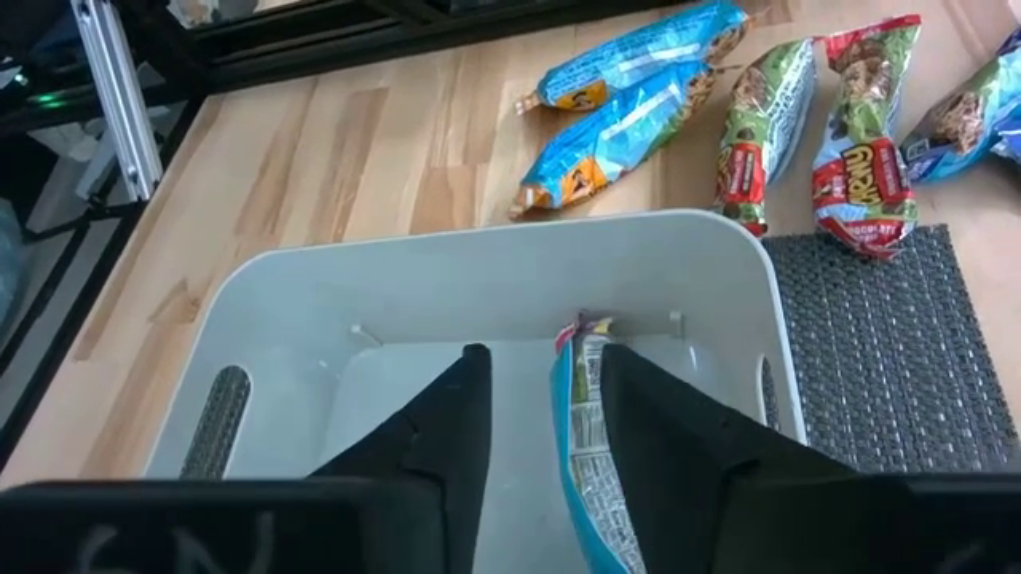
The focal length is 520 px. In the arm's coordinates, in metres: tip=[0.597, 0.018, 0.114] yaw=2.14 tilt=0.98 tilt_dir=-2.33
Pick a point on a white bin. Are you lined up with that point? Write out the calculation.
White bin: at (477, 262)
Going straight down, the gripper lands at: (634, 485)
Gap right in the image ≈ -0.038 m
Gap up in the image ≈ 0.065 m
Image right, in the arm's axes = (cos(yaw), sin(yaw)) = (cos(2.14), sin(2.14)) = (-0.539, 0.842)
Image up, in the arm's axes = (-sin(yaw), cos(yaw)) = (-0.842, -0.539)
Move = gap right × image right + gap up × image up = -0.038 × (-0.539, 0.842) + 0.065 × (-0.842, -0.539) = (-0.034, -0.067) m
New position = tip + move = (0.597, 0.018) + (-0.034, -0.067) = (0.563, -0.049) m
Distance to move = √((-0.034)² + (-0.067)²) = 0.075 m
Lined up (within 0.02 m)? 0.075 ≥ 0.02, so no
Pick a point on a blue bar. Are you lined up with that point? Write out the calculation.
Blue bar: at (583, 455)
Going straight down, the gripper lands at: (634, 485)
Gap right in the image ≈ -0.014 m
Gap up in the image ≈ 0.006 m
Image right, in the arm's axes = (cos(yaw), sin(yaw)) = (cos(2.14), sin(2.14)) = (-0.539, 0.842)
Image up, in the arm's axes = (-sin(yaw), cos(yaw)) = (-0.842, -0.539)
Move = gap right × image right + gap up × image up = -0.014 × (-0.539, 0.842) + 0.006 × (-0.842, -0.539) = (0.002, -0.015) m
New position = tip + move = (0.597, 0.018) + (0.002, -0.015) = (0.599, 0.003) m
Distance to move = √(0.002² + (-0.015)²) = 0.015 m
Lined up (within 0.02 m)? 0.015 < 0.02, so yes
